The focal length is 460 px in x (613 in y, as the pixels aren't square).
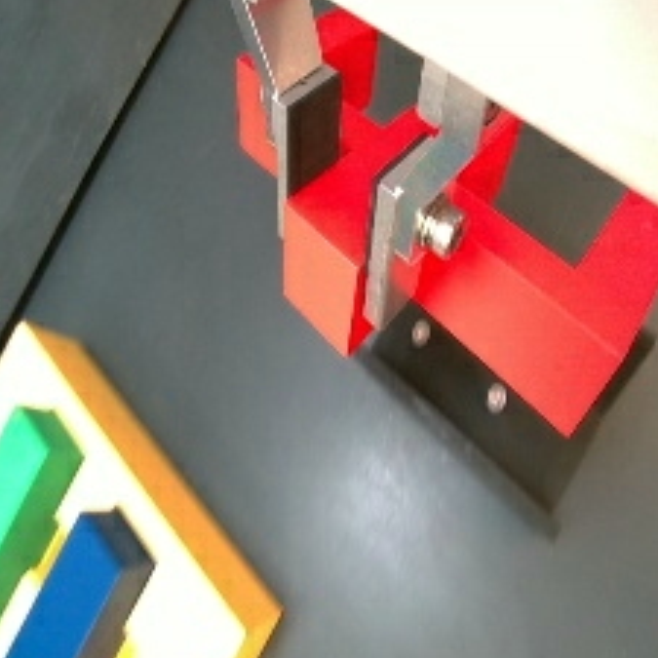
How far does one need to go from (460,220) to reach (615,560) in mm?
191

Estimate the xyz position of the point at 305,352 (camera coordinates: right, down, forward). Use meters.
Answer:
(-0.016, 0.012, 0.306)

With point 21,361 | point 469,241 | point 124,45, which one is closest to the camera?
point 469,241

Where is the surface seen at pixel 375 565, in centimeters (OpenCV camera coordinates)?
(2.8, 10.5, 26.8)

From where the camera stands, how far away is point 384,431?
11.06 inches

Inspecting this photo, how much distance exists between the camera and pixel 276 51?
0.135m

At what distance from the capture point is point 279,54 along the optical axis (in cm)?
13.6

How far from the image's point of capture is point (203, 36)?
38.5 centimetres

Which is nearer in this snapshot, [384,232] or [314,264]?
[384,232]

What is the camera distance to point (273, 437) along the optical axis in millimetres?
301

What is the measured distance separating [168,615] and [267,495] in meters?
0.079

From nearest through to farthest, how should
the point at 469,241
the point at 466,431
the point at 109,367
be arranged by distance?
the point at 469,241 → the point at 466,431 → the point at 109,367

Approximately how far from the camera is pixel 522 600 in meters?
0.242

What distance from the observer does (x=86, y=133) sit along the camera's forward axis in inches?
14.97

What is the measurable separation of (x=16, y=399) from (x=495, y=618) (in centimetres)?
32.1

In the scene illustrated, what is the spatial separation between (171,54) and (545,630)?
416 millimetres

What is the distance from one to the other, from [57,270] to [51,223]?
3.0 cm

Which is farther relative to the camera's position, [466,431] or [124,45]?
[124,45]

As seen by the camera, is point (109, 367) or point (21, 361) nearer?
point (21, 361)

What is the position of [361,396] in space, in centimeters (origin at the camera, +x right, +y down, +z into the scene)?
(2.0, 3.2, 28.9)

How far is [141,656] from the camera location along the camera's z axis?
0.870 ft

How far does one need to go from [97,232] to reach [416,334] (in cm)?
27.8

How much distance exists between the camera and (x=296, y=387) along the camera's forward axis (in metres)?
0.303
